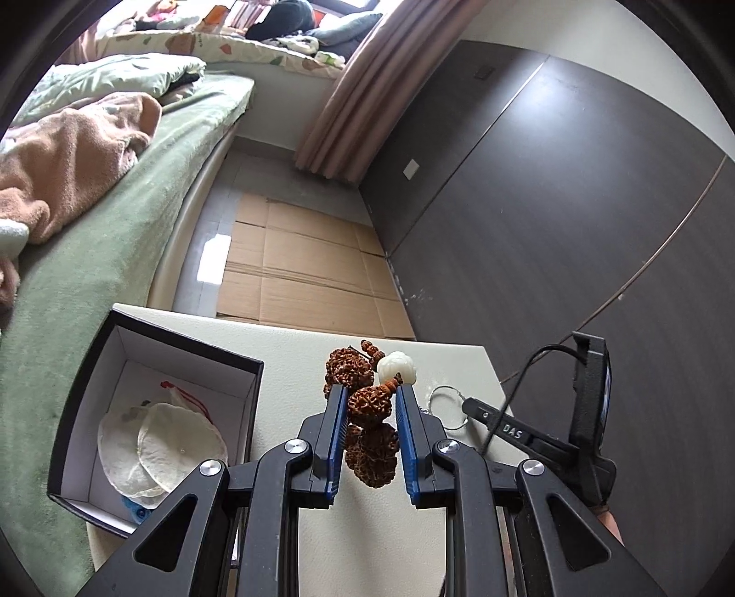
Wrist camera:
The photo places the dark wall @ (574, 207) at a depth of 54.3 centimetres.
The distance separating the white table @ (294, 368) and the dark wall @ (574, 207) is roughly 74.5 centimetres.
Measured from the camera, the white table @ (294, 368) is 22.2 centimetres away.
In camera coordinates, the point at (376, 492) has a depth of 18.8 centimetres.
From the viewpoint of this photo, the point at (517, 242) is 69.7 centimetres away.
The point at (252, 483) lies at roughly 6.5 centimetres from the camera.
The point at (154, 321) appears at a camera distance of 17.4 centimetres.
